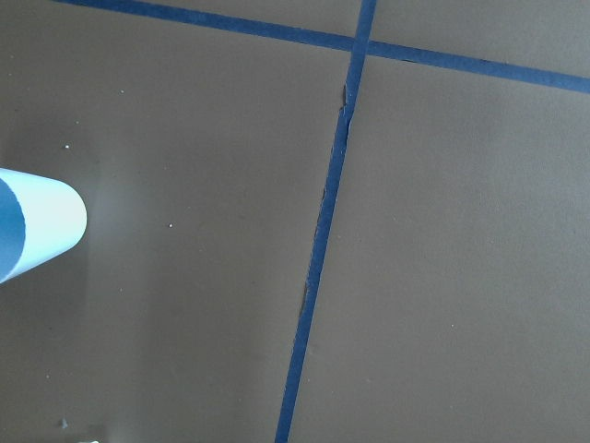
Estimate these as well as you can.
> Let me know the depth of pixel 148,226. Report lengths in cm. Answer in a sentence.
By my estimate, pixel 148,226 is 33.0 centimeters from the camera.
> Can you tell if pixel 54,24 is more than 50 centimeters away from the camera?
No
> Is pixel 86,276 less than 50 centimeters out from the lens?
Yes
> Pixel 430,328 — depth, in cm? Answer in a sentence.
In camera coordinates, pixel 430,328 has a depth of 32.2 centimeters.
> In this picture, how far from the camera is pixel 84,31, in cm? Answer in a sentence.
Along the camera's viewing axis, pixel 84,31 is 31.9 centimeters out.
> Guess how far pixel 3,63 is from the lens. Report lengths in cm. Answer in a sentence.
The camera depth at pixel 3,63 is 32.5 centimeters.
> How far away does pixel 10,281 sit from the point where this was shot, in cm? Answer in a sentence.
Pixel 10,281 lies at roughly 34.2 centimeters from the camera.
